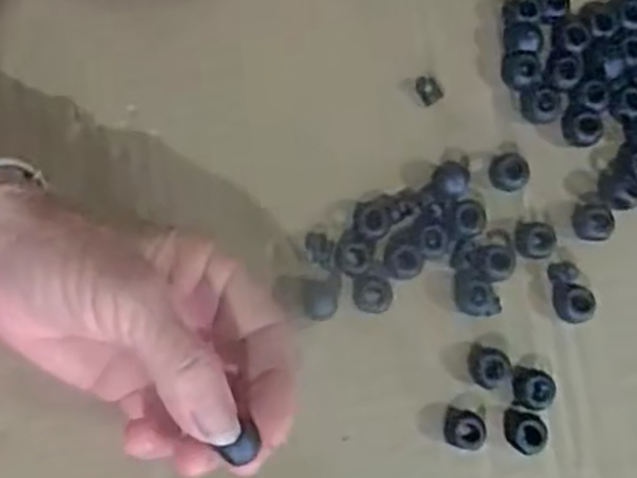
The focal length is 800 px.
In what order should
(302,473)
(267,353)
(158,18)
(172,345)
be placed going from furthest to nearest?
(158,18)
(302,473)
(267,353)
(172,345)

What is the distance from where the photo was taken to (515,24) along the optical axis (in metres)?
0.349

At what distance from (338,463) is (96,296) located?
0.122 m

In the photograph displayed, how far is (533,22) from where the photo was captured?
1.140ft

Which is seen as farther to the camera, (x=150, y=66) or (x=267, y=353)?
(x=150, y=66)

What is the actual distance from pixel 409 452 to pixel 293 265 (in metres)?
0.086

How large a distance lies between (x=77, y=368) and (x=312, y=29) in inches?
6.87

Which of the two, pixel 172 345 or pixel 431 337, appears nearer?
pixel 172 345

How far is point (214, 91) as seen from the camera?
342 millimetres

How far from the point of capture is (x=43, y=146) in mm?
330

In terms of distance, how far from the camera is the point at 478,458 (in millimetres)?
324

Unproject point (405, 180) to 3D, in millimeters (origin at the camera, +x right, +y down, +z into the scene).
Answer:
(36, -25, 341)

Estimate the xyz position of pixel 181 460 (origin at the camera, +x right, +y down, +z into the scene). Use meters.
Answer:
(-0.045, 0.073, 0.262)

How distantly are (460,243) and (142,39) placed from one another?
162 mm

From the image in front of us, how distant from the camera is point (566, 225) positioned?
0.342 m

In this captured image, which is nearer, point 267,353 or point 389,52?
point 267,353

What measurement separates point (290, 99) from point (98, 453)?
0.166m

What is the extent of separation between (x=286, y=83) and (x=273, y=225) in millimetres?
65

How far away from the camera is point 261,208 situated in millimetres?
330

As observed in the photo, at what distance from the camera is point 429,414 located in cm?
32.6

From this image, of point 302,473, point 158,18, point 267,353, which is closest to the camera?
point 267,353

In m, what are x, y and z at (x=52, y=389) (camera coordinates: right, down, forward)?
(-0.105, 0.059, 0.310)

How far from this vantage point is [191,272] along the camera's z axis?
0.935 feet
